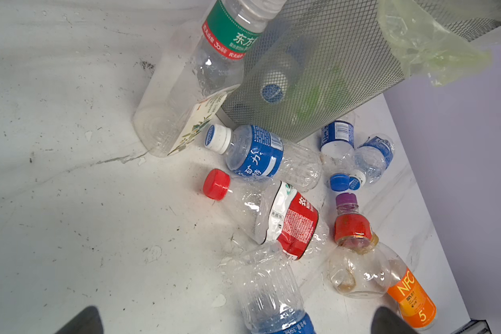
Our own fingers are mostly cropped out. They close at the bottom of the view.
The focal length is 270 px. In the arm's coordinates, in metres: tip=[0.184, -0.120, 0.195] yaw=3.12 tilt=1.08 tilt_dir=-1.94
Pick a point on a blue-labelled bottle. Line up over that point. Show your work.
Blue-labelled bottle: pixel (258, 156)
Where the gripper would land: (118, 330)
Offset right in the picture ≈ 0.110 m
Offset up in the picture ≈ 0.167 m
Picture right, in the arm's axes = (cos(yaw), sin(yaw)) = (cos(3.12), sin(3.12)) = (-1.000, 0.022)
Picture up, in the arm's axes = (-sin(yaw), cos(yaw)) = (-0.022, -1.000)
Move = offset right · picture right + offset up · picture up = 0.110 · (-1.000, 0.022) + 0.167 · (-0.022, -1.000) = (-0.114, -0.165) m
Goal = tip + move = (0.184, -0.120) + (-0.114, -0.165) = (0.070, -0.285) m
Length of the move = √((-0.114)² + (-0.165)²) = 0.201 m
Lined up before moving (within 0.02 m)? 0.201 ≥ 0.02, so no
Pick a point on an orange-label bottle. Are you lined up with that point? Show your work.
Orange-label bottle: pixel (415, 304)
Where the gripper would land: (118, 330)
Offset right in the picture ≈ 0.407 m
Offset up in the picture ≈ 0.030 m
Picture right, in the arm's axes = (cos(yaw), sin(yaw)) = (cos(3.12), sin(3.12)) = (-1.000, 0.022)
Picture up, in the arm's axes = (-sin(yaw), cos(yaw)) = (-0.022, -1.000)
Move = offset right · picture right + offset up · picture up = 0.407 · (-1.000, 0.022) + 0.030 · (-0.022, -1.000) = (-0.408, -0.021) m
Goal = tip + move = (0.184, -0.120) + (-0.408, -0.021) = (-0.224, -0.141) m
Length of the move = √((-0.408)² + (-0.021)²) = 0.409 m
Lined up (within 0.02 m)? 0.409 ≥ 0.02, so no
